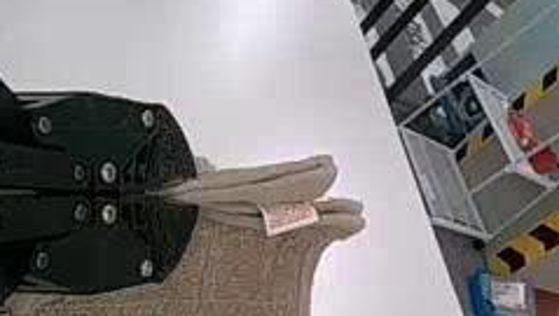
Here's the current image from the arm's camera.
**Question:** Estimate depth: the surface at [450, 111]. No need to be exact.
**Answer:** 273 cm

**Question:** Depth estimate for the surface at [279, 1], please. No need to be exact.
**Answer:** 68 cm

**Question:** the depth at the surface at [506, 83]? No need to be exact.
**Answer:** 246 cm

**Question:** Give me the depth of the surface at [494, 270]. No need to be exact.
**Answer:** 222 cm

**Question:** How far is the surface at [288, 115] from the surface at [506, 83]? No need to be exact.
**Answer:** 227 cm

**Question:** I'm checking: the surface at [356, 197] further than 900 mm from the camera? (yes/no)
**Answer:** no

